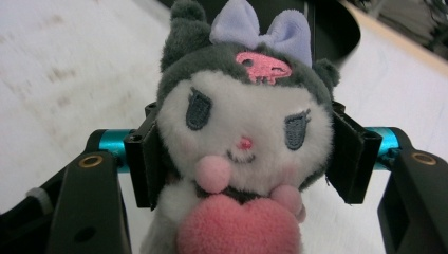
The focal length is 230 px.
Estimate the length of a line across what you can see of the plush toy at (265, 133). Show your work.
True span ≈ 6.5 cm
Endpoints: (156, 122), (331, 140)
Apparent span = √((331 - 156)² + (140 - 122)²) = 176 px
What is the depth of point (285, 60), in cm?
8.8
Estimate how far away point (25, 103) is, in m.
0.180
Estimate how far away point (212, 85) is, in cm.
7.8
